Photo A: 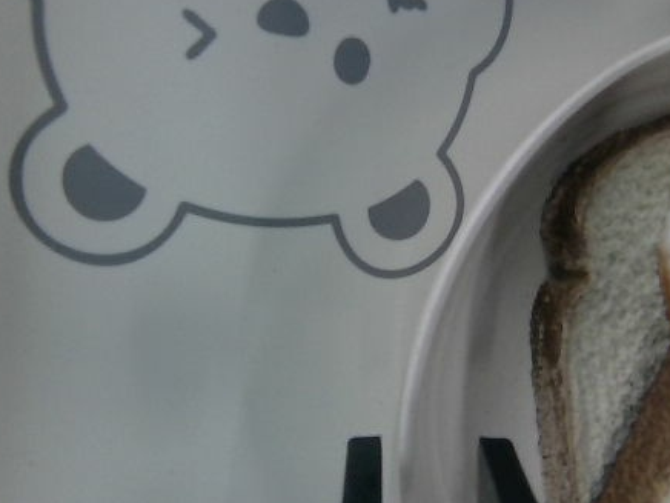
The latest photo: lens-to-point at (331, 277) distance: 180 mm
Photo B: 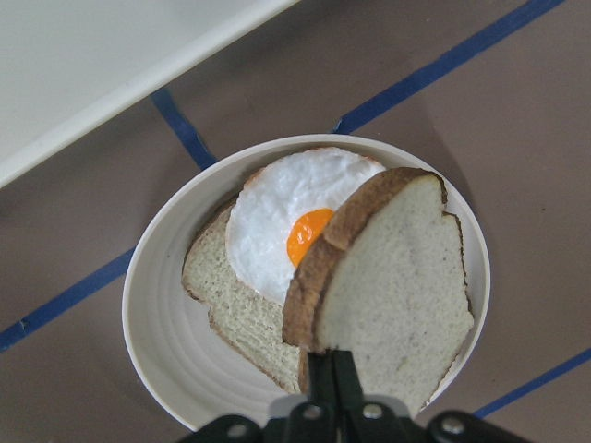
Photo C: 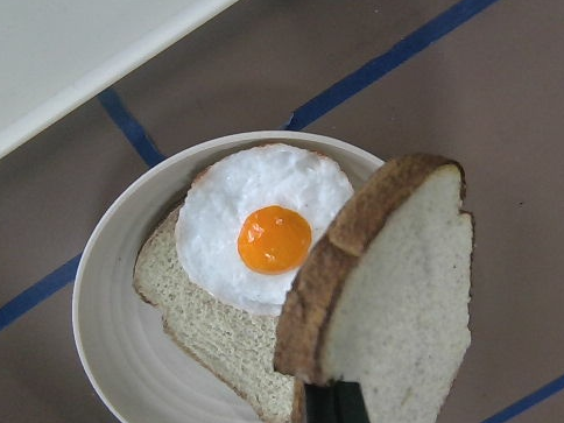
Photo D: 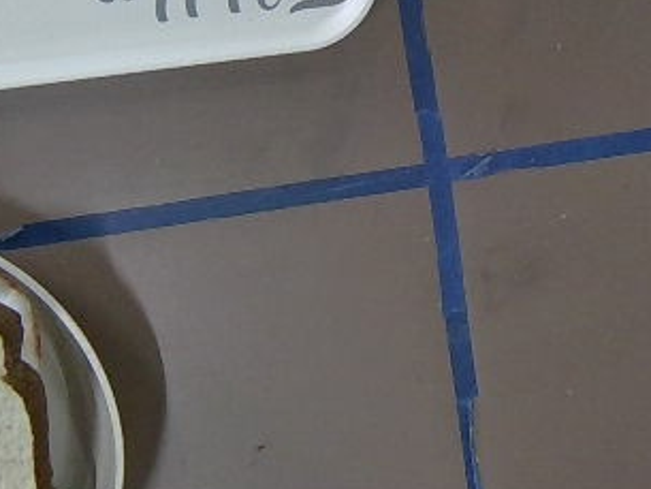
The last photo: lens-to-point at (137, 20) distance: 403 mm
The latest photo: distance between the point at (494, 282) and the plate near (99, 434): 179 mm
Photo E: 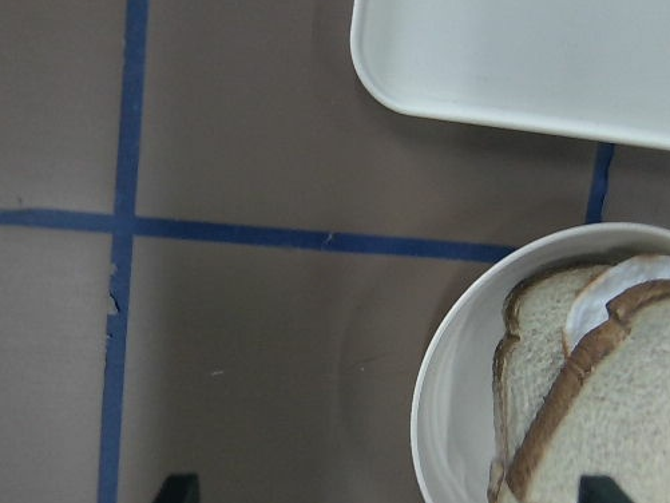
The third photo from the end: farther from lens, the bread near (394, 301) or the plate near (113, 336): the plate
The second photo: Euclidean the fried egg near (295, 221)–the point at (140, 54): 105 mm
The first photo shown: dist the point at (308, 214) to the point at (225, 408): 52 mm
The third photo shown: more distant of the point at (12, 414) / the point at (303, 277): the point at (12, 414)
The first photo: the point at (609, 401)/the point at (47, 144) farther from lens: the point at (609, 401)
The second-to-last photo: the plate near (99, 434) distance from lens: 441 mm
